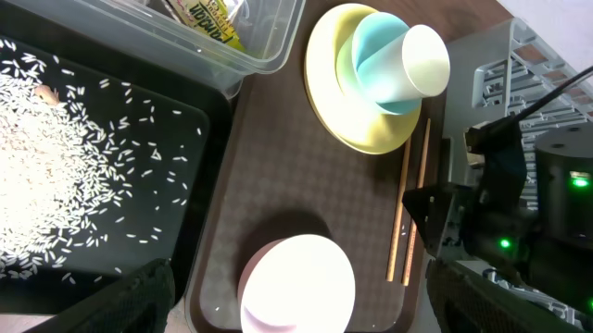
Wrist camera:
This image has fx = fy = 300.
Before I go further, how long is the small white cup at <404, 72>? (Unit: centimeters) 9.5
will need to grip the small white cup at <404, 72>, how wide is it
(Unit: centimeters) 6.8
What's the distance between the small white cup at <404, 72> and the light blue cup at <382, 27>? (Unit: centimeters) 9.3
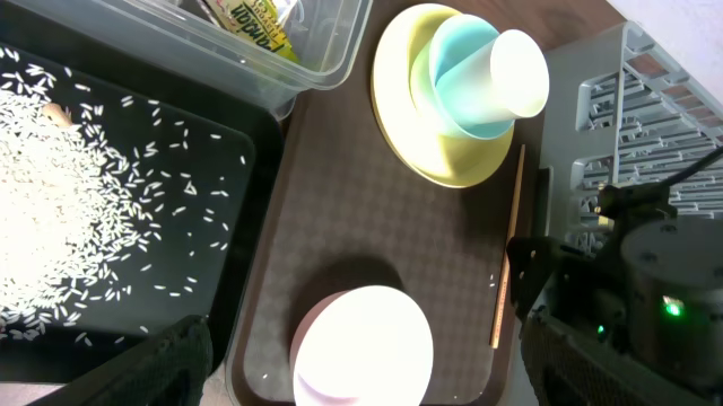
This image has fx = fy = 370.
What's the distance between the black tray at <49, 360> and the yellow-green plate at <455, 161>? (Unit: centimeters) 35.6
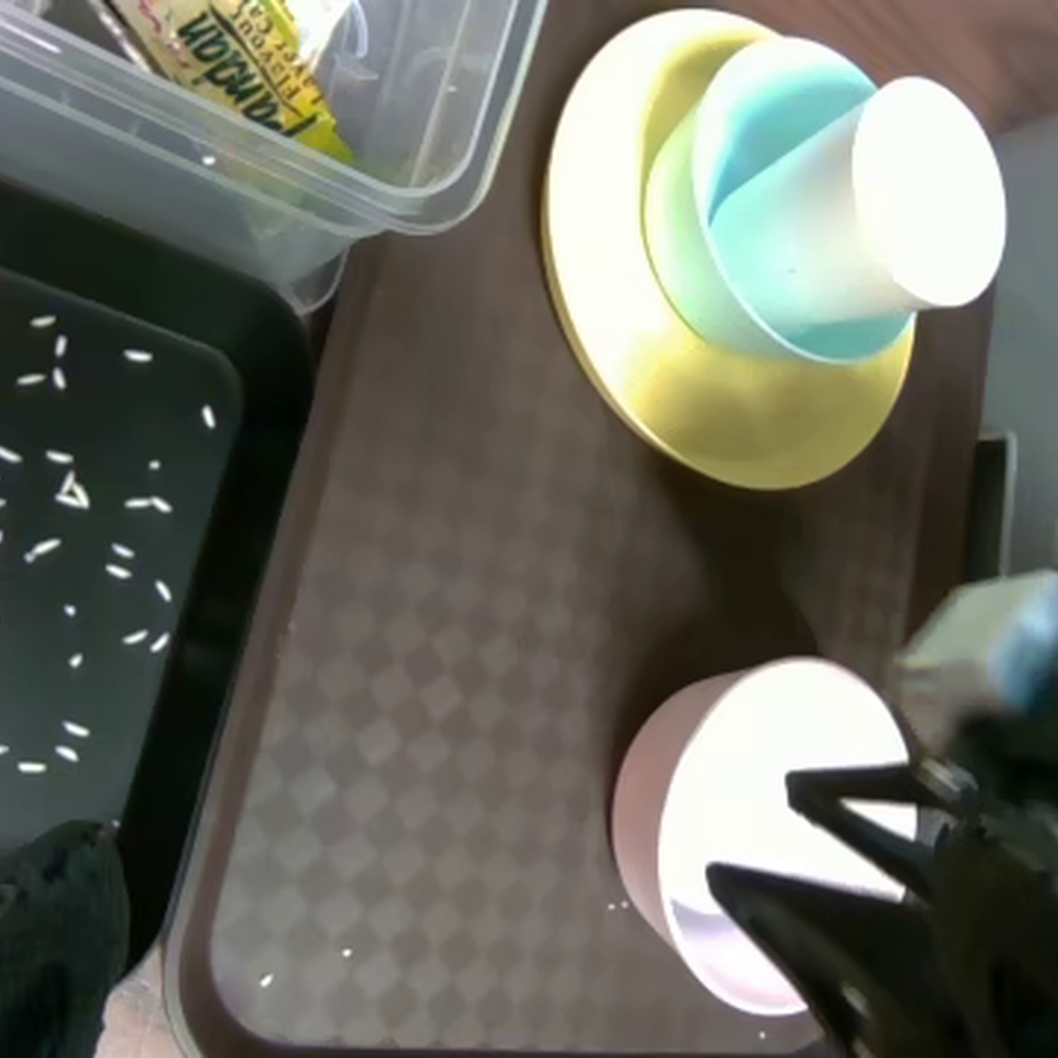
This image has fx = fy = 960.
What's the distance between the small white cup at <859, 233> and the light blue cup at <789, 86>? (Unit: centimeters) 9.2
